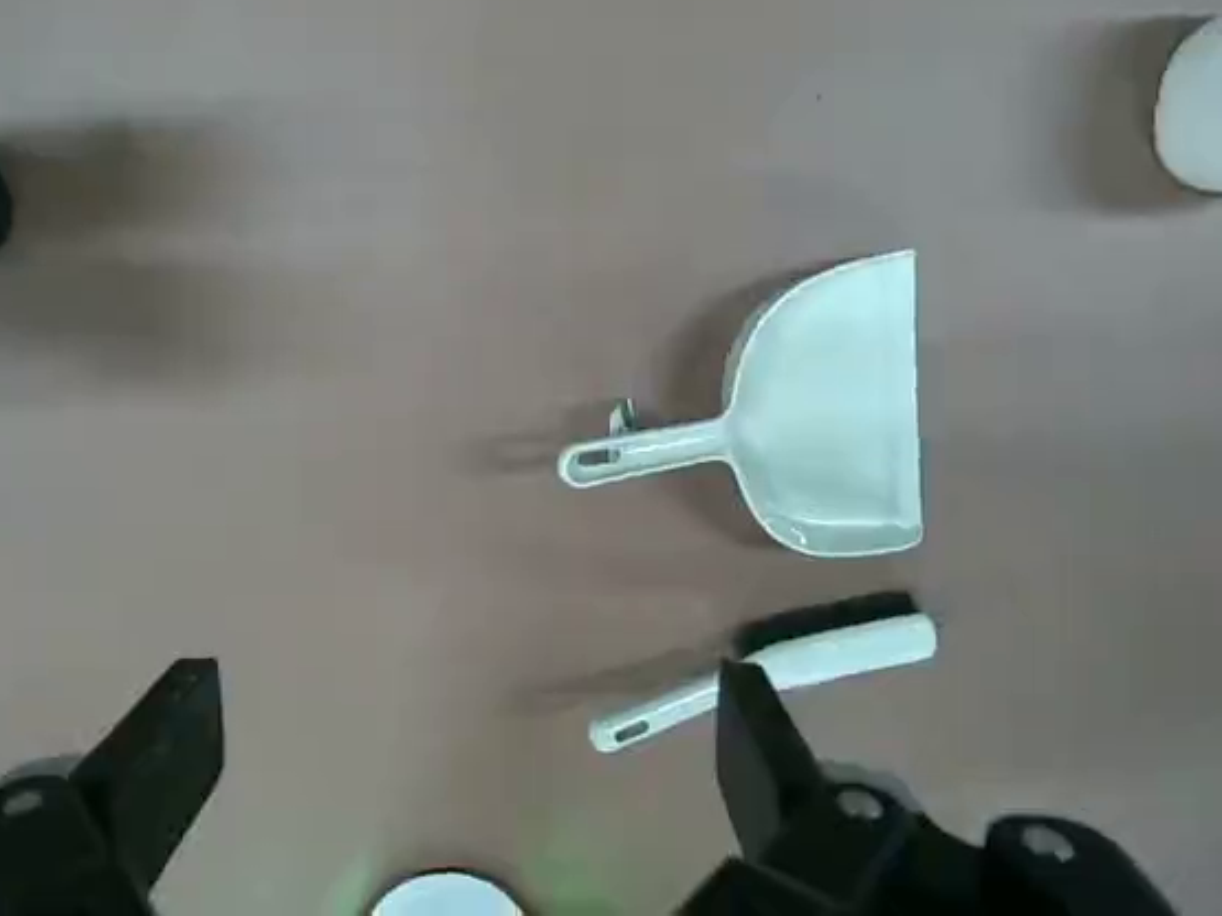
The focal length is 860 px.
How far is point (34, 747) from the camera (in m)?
0.704
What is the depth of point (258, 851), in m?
0.729
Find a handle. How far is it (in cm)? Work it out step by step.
Pixel: (613, 459)
Edge pixels: (558, 470), (724, 435)
Size in pixels = √((724 - 558)² + (470 - 435)²) = 170 px
Physical size ≈ 12.6 cm
Distance from the camera = focal length · physical size / size in pixels = 860 · 12.6 / 170 = 63.7 cm
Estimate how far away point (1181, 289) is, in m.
0.654
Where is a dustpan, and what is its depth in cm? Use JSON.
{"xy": [813, 432], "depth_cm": 66.3}
